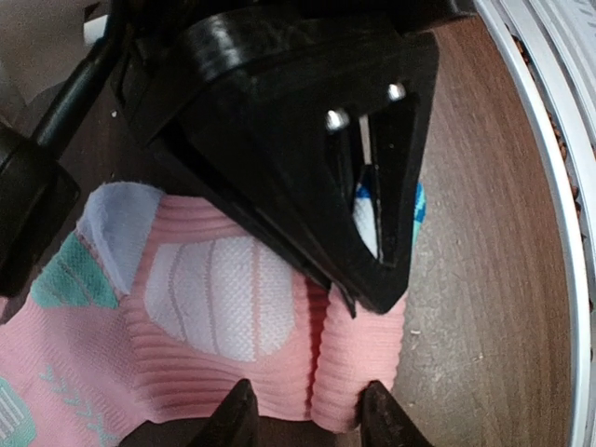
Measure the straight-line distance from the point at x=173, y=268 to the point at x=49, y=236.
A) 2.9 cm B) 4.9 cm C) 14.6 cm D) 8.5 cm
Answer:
B
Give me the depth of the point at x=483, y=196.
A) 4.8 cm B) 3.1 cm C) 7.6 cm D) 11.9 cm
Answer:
D
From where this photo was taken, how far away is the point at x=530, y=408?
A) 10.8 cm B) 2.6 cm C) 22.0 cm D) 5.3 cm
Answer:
A
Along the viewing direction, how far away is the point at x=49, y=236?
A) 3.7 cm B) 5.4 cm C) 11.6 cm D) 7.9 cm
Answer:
B
